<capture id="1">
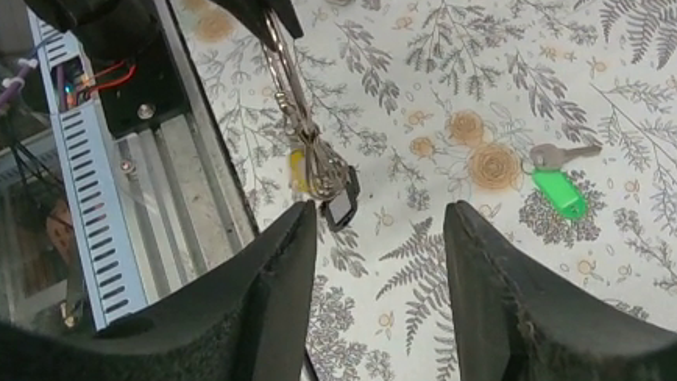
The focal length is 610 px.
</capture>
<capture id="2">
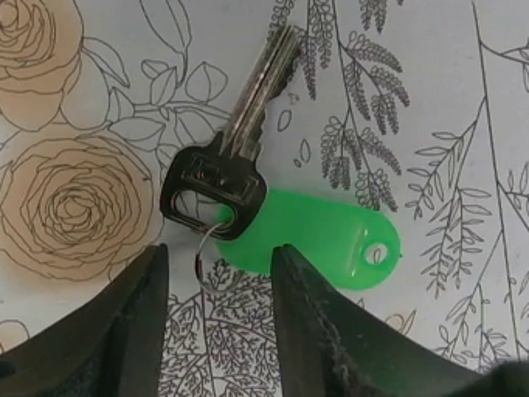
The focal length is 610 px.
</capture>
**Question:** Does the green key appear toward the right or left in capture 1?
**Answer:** Right

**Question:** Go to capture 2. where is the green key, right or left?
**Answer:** Right

